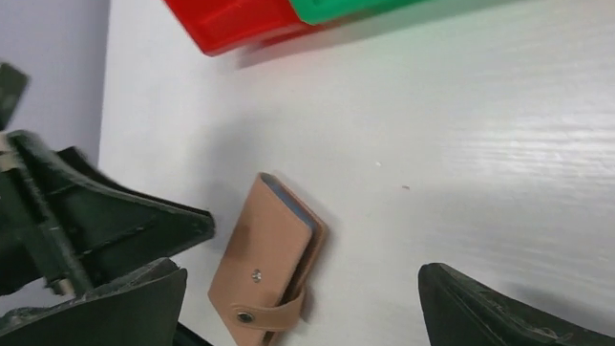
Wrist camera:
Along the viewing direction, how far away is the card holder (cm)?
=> Approximately 25.8 centimeters
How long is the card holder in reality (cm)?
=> Approximately 11.1 centimeters
